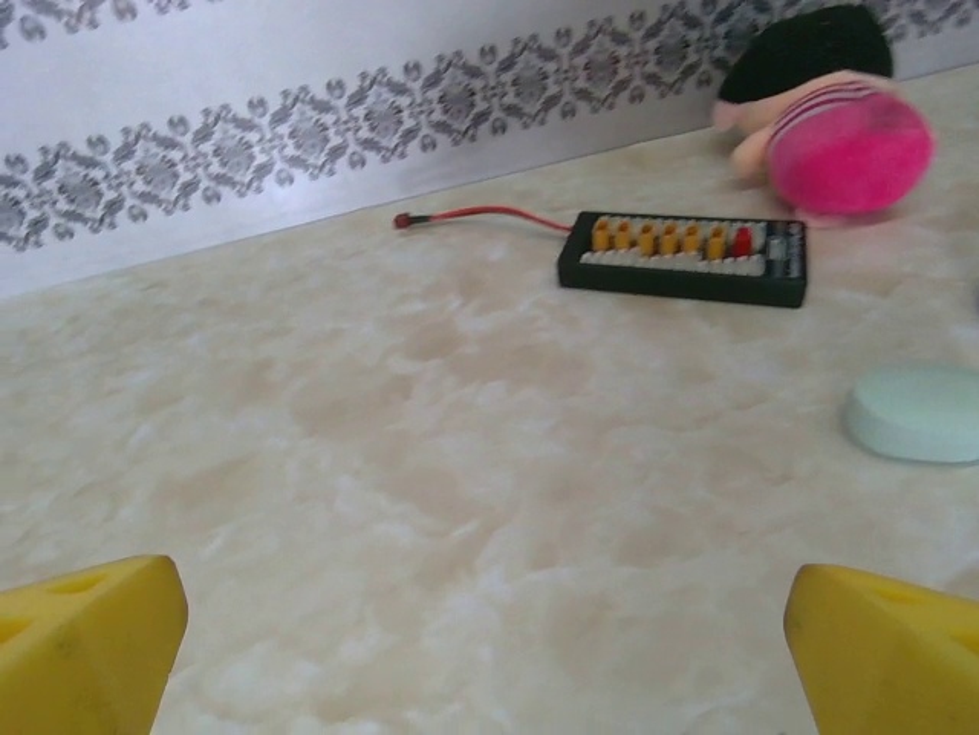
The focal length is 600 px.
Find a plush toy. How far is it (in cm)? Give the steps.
Position in the image: (811, 95)
Endpoints: (734, 163), (893, 84)
Apparent span = √((893 − 734)² + (163 − 84)²) = 178 px
Actual span ≈ 11.7 cm
Distance = focal length × actual span ÷ apparent span = 600 × 11.7 ÷ 178 = 39.4 cm
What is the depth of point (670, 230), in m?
0.374
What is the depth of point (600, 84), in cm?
49.1
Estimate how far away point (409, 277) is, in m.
0.424
